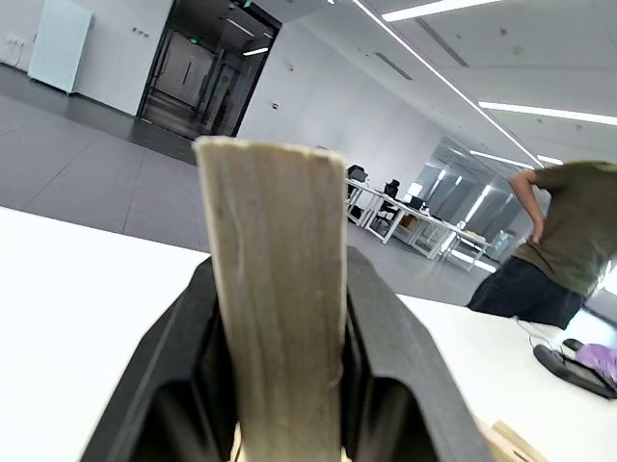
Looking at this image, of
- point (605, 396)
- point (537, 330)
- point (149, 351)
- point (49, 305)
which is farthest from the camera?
point (537, 330)

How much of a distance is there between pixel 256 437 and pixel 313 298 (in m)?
0.036

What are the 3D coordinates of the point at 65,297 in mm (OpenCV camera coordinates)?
(-230, 52, 278)

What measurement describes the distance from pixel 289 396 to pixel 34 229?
422mm

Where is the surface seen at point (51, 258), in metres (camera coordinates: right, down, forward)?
(-0.273, 0.016, 0.314)

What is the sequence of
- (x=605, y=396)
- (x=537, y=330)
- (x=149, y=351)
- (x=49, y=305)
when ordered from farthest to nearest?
(x=537, y=330), (x=605, y=396), (x=49, y=305), (x=149, y=351)

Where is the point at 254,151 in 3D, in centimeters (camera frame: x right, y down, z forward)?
(-0.9, -1.7, 5.3)

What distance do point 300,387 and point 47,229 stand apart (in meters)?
0.426

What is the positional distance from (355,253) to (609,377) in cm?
99.1

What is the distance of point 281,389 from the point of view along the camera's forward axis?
0.202 feet

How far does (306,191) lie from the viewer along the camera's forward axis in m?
0.056

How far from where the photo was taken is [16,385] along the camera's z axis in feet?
0.640

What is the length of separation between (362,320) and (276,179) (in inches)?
1.26

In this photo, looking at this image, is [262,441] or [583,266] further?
[583,266]

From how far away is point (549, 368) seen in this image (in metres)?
0.691

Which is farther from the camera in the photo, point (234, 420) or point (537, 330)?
point (537, 330)

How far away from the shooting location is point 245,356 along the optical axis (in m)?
0.060

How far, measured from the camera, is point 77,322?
0.262 meters

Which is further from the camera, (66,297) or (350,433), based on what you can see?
(66,297)

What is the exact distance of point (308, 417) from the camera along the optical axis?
0.206 feet

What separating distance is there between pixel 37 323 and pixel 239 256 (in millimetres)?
289

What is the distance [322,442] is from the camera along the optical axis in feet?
0.211

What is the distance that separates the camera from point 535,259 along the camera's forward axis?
3.500 feet
